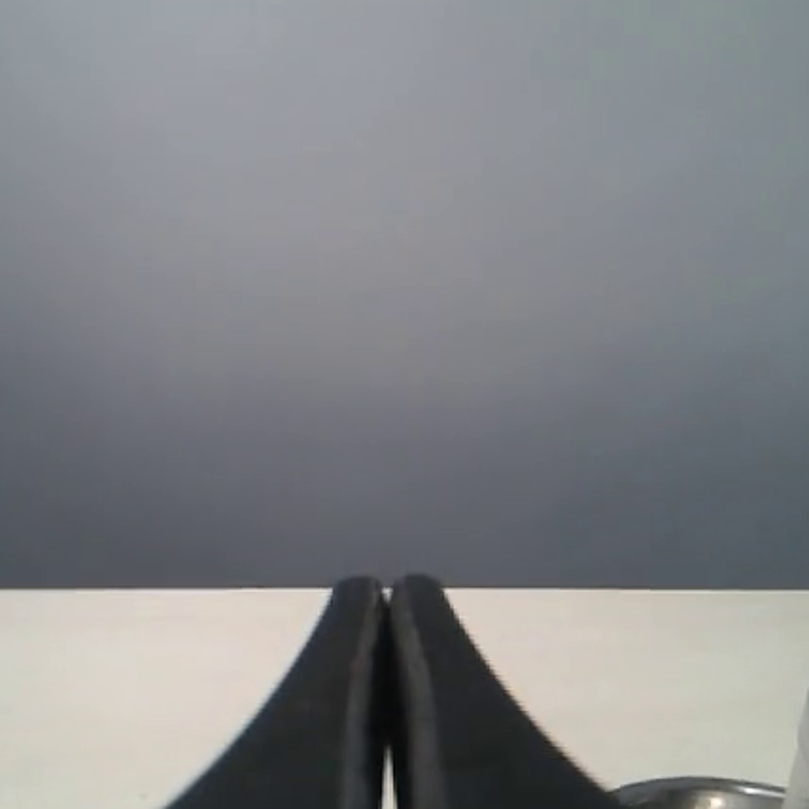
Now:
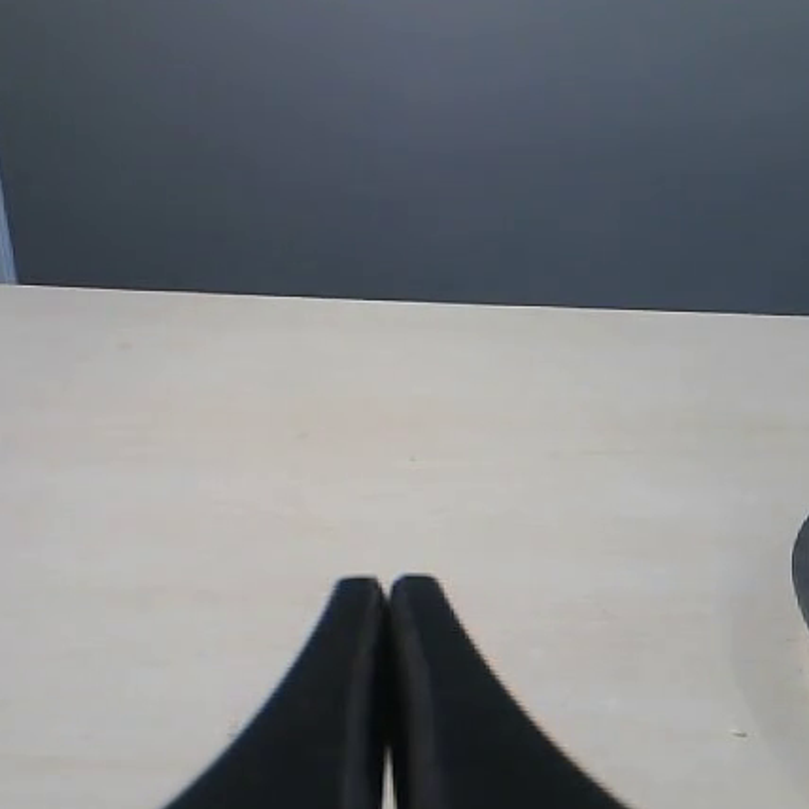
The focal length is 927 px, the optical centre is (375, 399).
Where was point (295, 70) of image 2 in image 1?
[56, 340]
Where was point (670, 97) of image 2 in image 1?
[420, 373]
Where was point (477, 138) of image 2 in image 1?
[243, 407]
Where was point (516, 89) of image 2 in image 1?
[279, 363]
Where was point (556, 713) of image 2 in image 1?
out of view
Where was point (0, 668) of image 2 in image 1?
out of view
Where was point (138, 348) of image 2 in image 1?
out of view
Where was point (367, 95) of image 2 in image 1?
[131, 364]
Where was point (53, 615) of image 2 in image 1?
out of view
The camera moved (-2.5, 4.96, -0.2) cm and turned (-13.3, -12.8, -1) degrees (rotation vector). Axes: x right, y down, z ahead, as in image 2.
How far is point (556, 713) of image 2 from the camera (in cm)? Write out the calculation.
Same point in image 1: out of view, so can't triangulate
Depth by eye ~ 36.1 cm
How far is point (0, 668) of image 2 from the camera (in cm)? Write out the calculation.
Same point in image 1: out of view, so can't triangulate
Depth by eye ~ 36.9 cm
